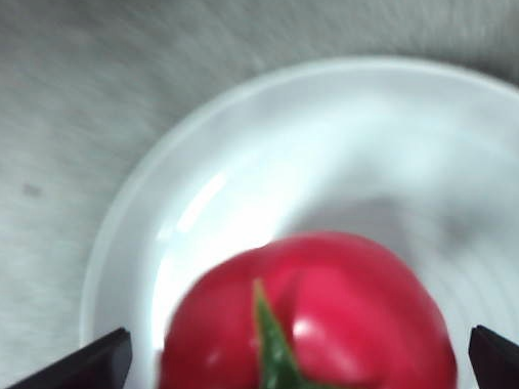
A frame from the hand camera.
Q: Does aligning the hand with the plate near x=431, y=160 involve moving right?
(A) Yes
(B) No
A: A
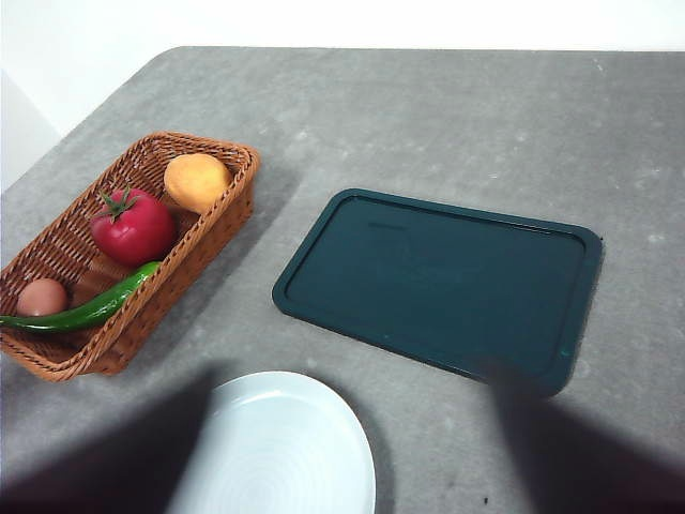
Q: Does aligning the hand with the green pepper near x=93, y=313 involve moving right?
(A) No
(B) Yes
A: A
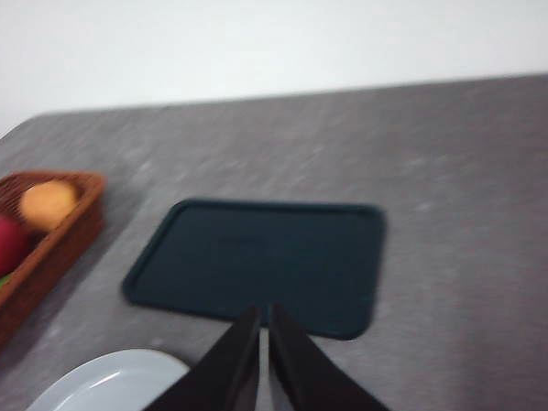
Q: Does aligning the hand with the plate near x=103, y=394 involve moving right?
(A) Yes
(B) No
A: B
